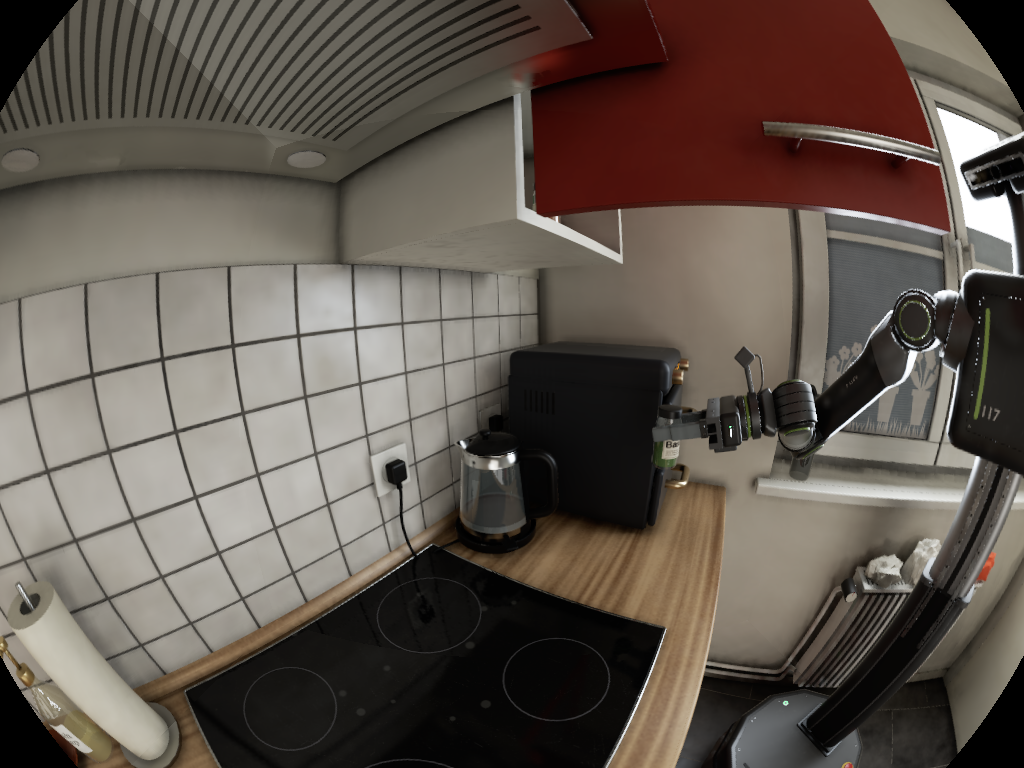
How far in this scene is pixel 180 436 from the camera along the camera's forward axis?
0.30 m

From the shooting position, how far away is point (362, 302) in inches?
20.99

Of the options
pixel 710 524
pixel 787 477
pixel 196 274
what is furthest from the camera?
pixel 787 477

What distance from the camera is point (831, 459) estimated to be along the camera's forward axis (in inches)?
29.91

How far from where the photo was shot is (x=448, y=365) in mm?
732

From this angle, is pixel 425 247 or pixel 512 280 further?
pixel 512 280

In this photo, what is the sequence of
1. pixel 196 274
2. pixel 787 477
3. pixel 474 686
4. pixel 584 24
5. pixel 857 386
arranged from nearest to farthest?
pixel 584 24, pixel 196 274, pixel 474 686, pixel 857 386, pixel 787 477

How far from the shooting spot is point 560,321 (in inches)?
40.53

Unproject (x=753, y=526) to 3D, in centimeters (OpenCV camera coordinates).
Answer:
(71.5, 42.2, 80.2)

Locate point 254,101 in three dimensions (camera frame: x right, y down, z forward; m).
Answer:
(-0.234, -0.257, 0.179)

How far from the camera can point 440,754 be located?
0.24 meters

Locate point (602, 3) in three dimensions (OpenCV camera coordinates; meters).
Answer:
(0.062, -0.263, 0.131)

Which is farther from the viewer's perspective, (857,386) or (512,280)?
(512,280)

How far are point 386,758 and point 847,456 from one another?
1281 mm

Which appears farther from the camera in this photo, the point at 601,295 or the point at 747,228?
the point at 601,295

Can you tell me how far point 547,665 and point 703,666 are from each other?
0.23 meters

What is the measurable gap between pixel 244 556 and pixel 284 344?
32.6 centimetres

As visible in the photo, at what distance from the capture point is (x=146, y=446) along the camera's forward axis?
25.3 cm

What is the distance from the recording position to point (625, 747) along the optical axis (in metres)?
0.24

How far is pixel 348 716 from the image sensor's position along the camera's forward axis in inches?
10.64

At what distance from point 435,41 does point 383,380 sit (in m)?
0.52

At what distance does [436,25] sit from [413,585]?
0.76 m

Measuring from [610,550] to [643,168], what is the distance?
0.67 metres
